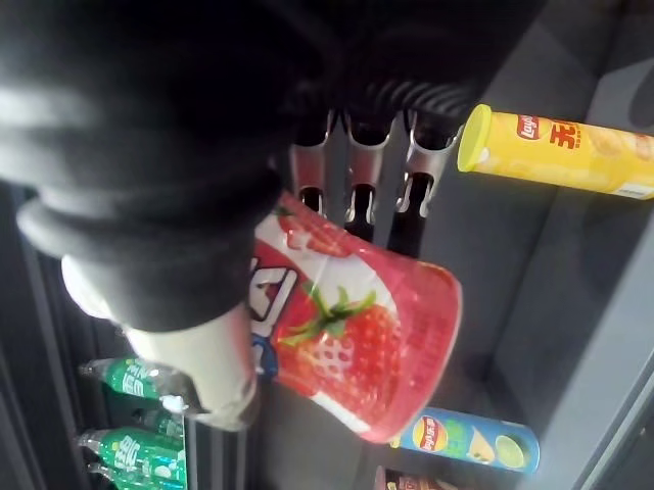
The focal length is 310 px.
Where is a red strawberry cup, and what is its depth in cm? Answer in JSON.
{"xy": [355, 319], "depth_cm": 8.9}
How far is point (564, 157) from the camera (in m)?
0.30
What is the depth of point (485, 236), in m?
0.52
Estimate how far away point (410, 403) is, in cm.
8.6
